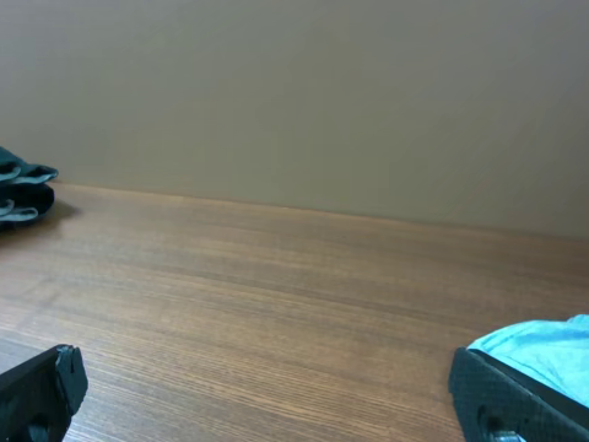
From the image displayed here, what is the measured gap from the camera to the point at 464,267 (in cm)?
49.4

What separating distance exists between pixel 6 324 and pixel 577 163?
685 mm

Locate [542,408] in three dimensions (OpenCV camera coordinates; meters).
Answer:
(0.041, 0.031, 0.069)

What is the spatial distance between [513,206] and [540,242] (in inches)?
2.25

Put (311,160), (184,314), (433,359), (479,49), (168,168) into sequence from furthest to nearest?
(168,168), (311,160), (479,49), (184,314), (433,359)

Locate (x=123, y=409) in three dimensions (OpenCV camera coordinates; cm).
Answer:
(-13.3, 14.6, 29.8)

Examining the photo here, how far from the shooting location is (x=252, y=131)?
24.08 inches

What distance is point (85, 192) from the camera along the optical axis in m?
0.71

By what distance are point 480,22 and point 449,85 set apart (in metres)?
0.07

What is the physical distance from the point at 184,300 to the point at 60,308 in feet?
0.43

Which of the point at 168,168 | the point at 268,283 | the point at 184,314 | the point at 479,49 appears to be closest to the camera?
the point at 184,314

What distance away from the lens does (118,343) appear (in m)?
0.36

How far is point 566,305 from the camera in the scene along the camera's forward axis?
1.413 feet

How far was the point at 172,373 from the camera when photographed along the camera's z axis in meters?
0.33

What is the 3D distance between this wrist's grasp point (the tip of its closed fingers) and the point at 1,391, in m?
0.05

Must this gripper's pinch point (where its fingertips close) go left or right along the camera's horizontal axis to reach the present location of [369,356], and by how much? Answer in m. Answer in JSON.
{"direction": "right", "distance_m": 0.073}

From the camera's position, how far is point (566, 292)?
45.1 centimetres

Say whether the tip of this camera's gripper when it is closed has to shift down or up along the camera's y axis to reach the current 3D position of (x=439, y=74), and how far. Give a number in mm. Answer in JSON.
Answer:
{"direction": "up", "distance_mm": 220}

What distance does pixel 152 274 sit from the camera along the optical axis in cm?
46.7

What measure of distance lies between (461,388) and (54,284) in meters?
0.47

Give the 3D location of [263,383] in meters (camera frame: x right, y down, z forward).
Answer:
(-0.026, 0.133, 0.325)

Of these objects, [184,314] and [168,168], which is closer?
[184,314]

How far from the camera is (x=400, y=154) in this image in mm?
571

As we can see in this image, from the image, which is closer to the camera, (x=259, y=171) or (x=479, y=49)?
(x=479, y=49)

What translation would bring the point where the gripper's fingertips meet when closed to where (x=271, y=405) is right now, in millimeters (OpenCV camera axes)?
(-11, 108, 212)

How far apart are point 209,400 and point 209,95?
45.1cm

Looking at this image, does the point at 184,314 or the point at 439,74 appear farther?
the point at 439,74
